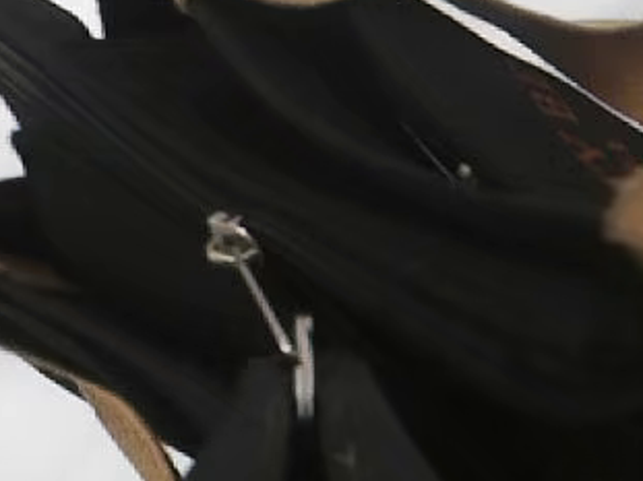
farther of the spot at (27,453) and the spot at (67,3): the spot at (67,3)
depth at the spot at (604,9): 34.6 cm
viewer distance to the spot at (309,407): 10.6 cm
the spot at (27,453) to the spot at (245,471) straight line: 36.4 cm
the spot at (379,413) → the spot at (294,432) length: 0.9 cm
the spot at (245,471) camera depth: 9.2 cm
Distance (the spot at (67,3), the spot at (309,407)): 47.4 cm
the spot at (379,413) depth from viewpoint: 10.2 cm
